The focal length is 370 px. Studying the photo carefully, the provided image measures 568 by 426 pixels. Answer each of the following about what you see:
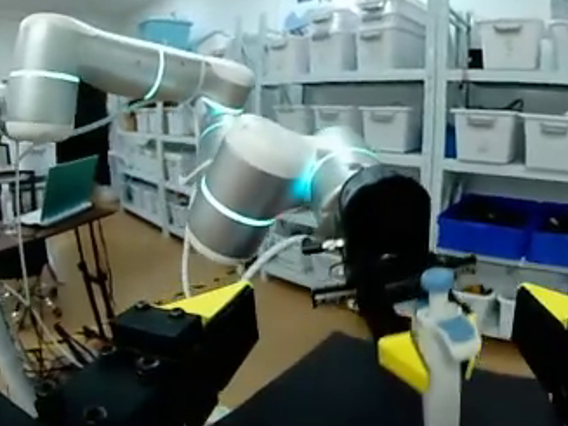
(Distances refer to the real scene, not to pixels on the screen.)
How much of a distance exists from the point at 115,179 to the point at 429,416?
503.3cm

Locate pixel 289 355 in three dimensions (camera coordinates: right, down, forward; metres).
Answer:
(-0.009, 0.716, 1.763)

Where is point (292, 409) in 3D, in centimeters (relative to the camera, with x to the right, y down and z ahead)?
(-0.6, 28.9, 48.9)

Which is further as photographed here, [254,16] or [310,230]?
[254,16]

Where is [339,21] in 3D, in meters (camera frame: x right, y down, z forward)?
(0.260, -1.027, 1.778)

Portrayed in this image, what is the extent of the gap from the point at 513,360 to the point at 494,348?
0.14m

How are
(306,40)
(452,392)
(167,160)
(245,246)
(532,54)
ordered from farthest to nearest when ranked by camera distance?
(167,160) → (306,40) → (532,54) → (245,246) → (452,392)

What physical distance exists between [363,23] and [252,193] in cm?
165.7

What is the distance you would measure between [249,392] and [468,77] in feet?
5.59

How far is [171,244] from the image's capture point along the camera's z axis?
3.32 metres

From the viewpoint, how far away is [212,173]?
0.41 m

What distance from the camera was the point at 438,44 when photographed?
1.42 m

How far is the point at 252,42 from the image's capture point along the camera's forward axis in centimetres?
232.2

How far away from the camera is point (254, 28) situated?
2.91m

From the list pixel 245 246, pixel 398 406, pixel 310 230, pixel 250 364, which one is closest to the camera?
pixel 245 246

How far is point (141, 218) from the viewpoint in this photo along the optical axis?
13.411ft

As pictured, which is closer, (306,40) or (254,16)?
(306,40)

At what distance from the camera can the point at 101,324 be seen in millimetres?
1755

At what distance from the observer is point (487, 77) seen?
1304 mm

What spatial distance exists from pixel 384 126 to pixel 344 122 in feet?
0.83

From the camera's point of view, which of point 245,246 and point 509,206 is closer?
point 245,246

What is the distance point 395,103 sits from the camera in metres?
2.12

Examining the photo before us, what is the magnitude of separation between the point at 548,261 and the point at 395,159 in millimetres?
877
